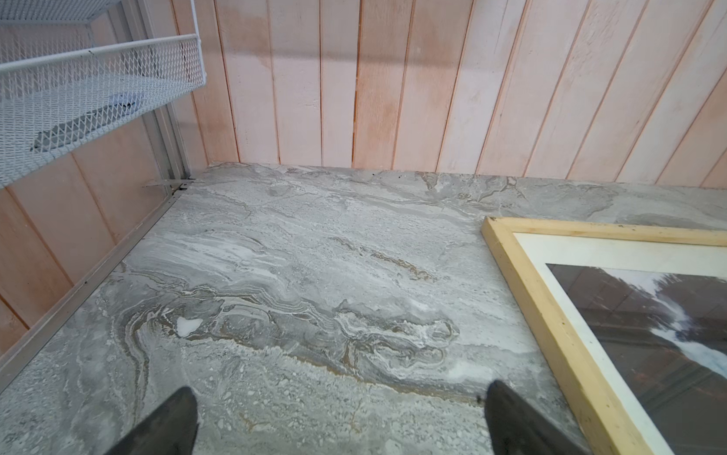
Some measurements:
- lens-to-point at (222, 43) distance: 15.3in
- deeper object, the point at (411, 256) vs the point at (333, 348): The point at (411, 256)
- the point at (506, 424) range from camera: 3.3in
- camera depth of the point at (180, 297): 9.9in
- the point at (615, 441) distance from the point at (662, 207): 16.3in
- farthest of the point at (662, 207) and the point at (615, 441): The point at (662, 207)
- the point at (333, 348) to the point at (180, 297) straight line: 5.8in
